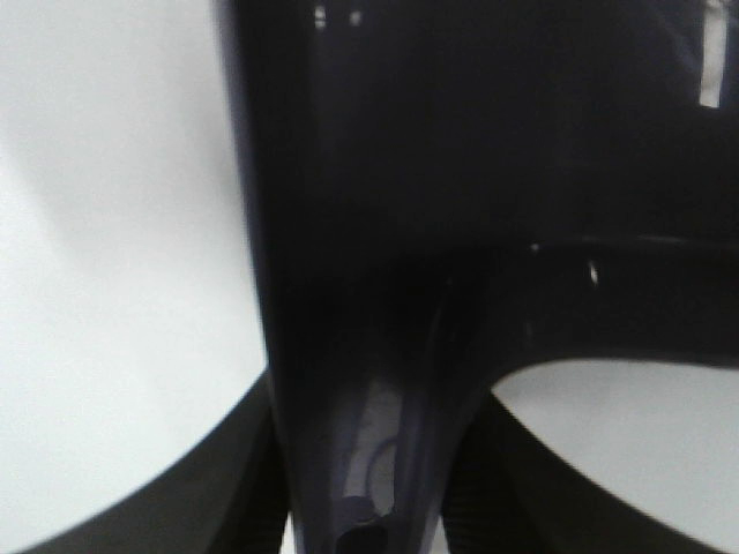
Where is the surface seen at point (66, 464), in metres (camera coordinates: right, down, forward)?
(-0.078, 0.055, 0.148)

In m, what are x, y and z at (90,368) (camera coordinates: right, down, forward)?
(-0.056, 0.024, 0.116)

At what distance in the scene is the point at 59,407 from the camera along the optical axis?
0.128 meters

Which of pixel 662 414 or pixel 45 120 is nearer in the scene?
pixel 45 120

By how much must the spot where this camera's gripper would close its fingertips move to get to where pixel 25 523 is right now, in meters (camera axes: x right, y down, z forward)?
(-0.110, 0.056, 0.064)

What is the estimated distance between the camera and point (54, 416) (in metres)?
0.131

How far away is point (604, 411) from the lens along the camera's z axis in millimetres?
107

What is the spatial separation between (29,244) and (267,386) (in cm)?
4.5

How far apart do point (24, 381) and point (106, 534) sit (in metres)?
0.075

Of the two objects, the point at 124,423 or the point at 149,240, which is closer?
the point at 149,240

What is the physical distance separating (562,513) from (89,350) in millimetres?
89

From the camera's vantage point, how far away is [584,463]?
0.113 m

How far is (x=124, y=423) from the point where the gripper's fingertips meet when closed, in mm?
56

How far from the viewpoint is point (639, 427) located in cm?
10.8

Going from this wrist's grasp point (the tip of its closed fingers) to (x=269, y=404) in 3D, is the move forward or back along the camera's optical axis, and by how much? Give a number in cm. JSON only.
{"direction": "back", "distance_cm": 2.6}

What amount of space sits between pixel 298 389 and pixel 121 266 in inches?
1.67

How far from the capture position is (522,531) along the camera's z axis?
0.212ft

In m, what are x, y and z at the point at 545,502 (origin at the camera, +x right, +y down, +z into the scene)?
(0.022, 0.031, 0.070)

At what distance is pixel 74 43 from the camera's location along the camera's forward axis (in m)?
0.068

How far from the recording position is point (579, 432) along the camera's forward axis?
0.109 m

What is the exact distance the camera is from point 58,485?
0.159 meters

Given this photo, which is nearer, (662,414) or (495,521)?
(495,521)

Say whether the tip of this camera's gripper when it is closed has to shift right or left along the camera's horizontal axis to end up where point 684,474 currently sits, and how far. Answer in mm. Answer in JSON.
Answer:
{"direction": "right", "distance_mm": 63}

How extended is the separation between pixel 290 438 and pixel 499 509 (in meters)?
0.045

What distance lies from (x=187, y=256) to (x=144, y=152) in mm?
20
